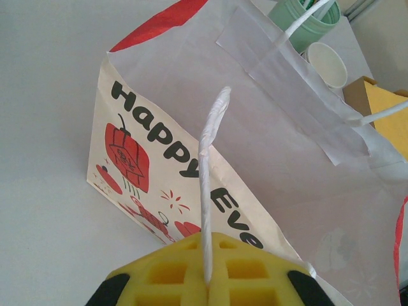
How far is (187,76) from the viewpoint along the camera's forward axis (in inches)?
9.55

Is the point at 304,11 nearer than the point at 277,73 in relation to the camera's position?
No

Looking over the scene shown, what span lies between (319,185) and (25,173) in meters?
0.346

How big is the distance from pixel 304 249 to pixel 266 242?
137 millimetres

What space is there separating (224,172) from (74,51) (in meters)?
0.378

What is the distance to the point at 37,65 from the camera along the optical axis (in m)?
0.357

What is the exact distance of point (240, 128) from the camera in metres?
0.265

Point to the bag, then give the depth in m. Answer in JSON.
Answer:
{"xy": [160, 147], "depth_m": 0.134}

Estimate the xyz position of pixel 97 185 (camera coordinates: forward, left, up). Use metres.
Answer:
(0.309, 0.132, -0.040)

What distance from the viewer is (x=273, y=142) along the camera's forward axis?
0.830 ft

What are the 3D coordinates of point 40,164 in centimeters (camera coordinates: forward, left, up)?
(31.9, 21.1, -1.6)

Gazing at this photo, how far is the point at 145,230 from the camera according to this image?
34.0 centimetres

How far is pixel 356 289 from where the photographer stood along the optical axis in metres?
0.174

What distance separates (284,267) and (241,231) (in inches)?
2.73

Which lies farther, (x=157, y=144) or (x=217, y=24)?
(x=217, y=24)

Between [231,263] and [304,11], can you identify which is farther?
[304,11]

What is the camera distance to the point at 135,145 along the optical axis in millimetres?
149

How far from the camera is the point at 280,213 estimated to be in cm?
30.8
